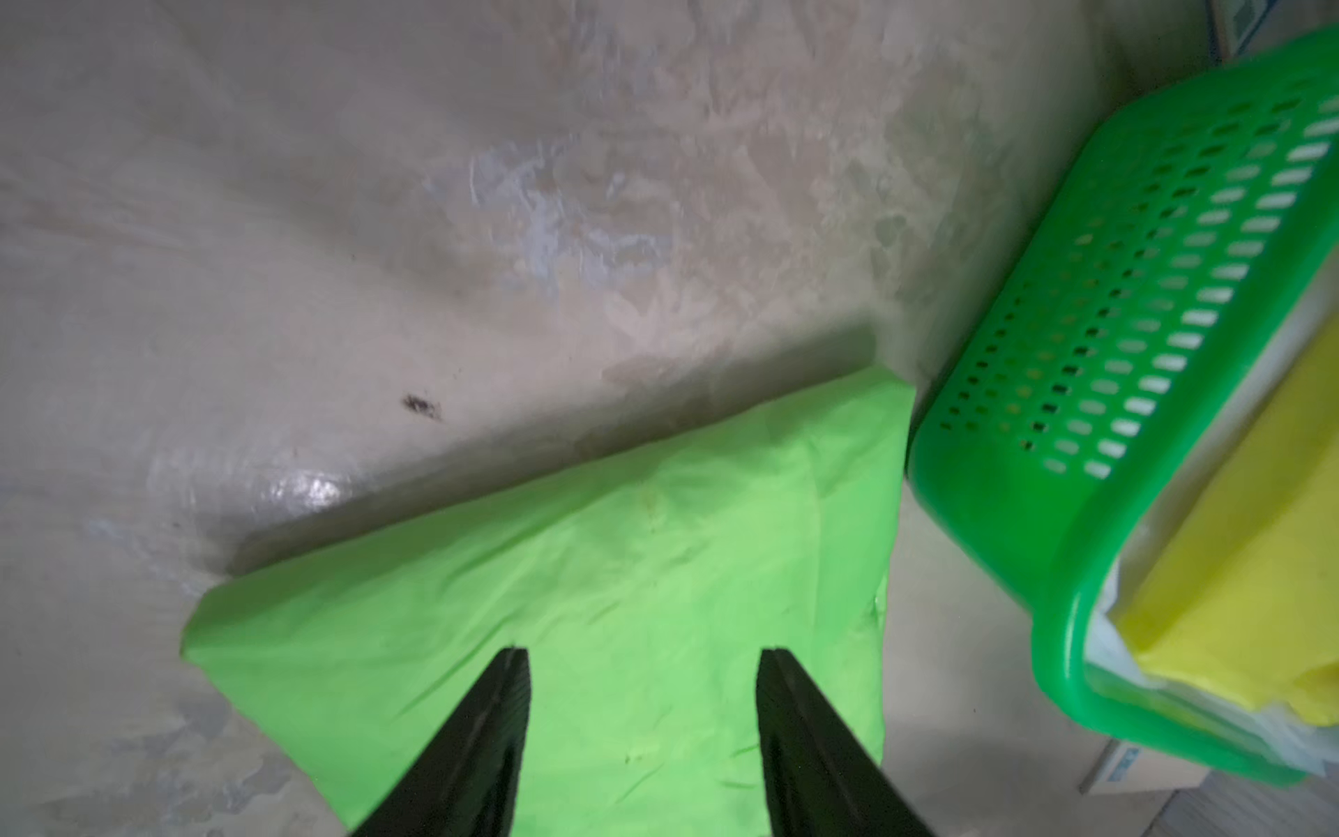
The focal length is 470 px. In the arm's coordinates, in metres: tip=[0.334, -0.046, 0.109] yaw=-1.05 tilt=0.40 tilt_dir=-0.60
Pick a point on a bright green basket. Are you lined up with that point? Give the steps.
Bright green basket: pixel (1188, 234)
Spot straight below the gripper: (588, 526)
Gap right in the image: about 0.203 m
Gap up in the image: about 0.082 m
Image right, in the arm's axes = (cos(yaw), sin(yaw)) = (cos(-1.05), sin(-1.05)) = (0.498, -0.867)
Image up, in the arm's axes = (-sin(yaw), cos(yaw)) = (0.867, 0.498)
Move = gap right * image right + gap up * image up = 0.203 * (0.498, -0.867) + 0.082 * (0.867, 0.498) = (0.172, -0.135) m
Target = tip + move = (0.334, -0.046) + (0.172, -0.135) = (0.506, -0.181) m
Distance to move = sqrt(0.172^2 + (-0.135)^2) = 0.219 m
Lined up (within 0.02 m)? 0.219 >= 0.02, so no
